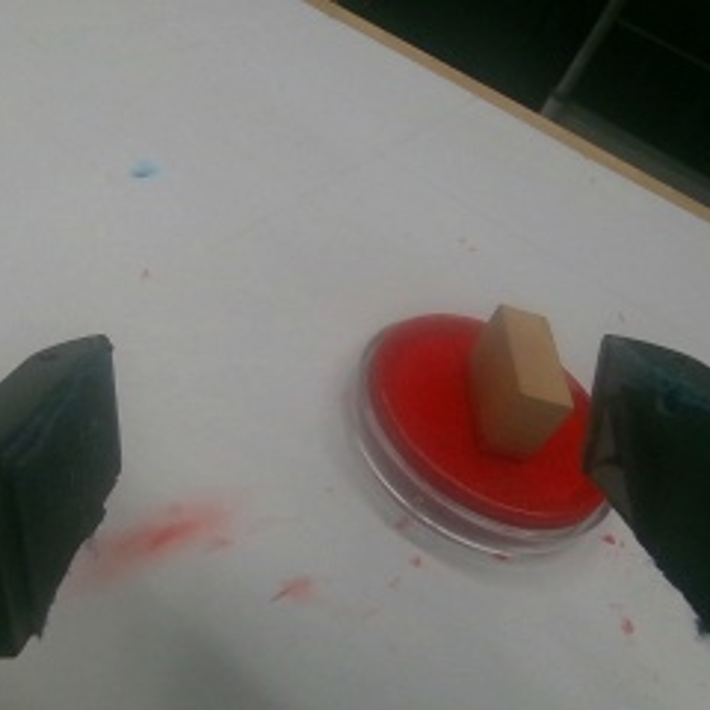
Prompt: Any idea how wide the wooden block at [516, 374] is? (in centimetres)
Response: ~2.4 cm

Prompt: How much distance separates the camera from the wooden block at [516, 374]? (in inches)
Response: ~6.3 in

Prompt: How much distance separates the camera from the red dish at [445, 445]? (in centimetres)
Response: ~16.8 cm

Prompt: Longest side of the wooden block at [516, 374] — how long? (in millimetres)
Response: ~39 mm

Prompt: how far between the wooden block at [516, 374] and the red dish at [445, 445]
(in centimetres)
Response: ~2.6 cm

